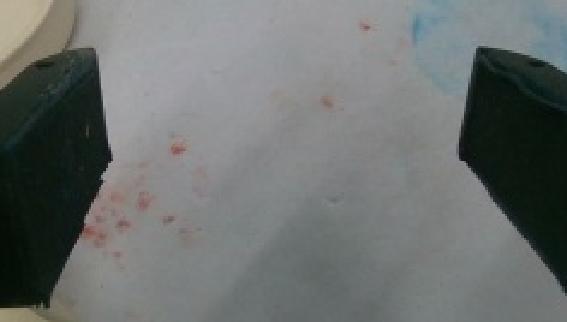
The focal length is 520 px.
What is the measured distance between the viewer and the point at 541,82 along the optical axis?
0.285 ft

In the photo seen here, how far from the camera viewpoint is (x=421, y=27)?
15.8 cm

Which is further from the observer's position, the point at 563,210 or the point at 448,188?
the point at 448,188

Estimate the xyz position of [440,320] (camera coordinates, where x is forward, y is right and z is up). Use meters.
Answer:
(0.126, 0.036, -0.037)

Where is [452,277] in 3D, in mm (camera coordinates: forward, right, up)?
(129, 40, -28)

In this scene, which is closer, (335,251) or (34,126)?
(34,126)

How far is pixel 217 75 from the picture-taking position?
159mm

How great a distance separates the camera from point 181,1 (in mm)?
172

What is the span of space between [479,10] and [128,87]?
11.1cm

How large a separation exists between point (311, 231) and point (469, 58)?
6.9 cm

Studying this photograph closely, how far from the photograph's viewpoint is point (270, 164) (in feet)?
0.48

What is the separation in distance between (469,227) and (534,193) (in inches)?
1.89

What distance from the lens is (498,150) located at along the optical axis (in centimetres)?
9.4

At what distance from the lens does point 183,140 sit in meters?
0.15

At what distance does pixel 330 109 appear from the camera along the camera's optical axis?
0.492 ft

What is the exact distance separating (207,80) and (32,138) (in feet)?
0.28

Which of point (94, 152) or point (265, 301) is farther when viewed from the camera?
point (265, 301)

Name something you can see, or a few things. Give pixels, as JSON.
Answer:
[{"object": "faint blue ring", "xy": [496, 27]}]
